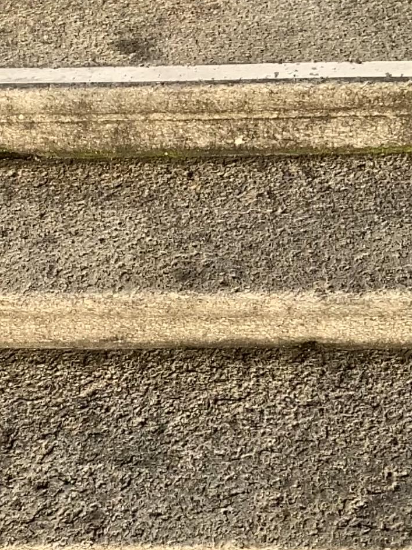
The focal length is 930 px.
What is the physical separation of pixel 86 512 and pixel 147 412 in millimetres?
183

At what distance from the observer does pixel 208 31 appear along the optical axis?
1.54m

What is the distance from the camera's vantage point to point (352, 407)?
1.27 m

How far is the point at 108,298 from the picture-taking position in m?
1.24

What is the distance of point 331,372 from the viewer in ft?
4.33

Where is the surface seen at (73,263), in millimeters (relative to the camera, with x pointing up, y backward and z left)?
(16, -1282, 184)

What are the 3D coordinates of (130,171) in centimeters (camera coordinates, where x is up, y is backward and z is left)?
(16, -148, 12)

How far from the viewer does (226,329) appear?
1.29 meters

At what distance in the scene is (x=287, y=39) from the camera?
151cm

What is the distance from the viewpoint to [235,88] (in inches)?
55.8

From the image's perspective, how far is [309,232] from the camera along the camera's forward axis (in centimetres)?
136

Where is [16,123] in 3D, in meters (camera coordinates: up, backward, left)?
(0.24, -1.43, 0.29)

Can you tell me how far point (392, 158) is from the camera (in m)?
1.50
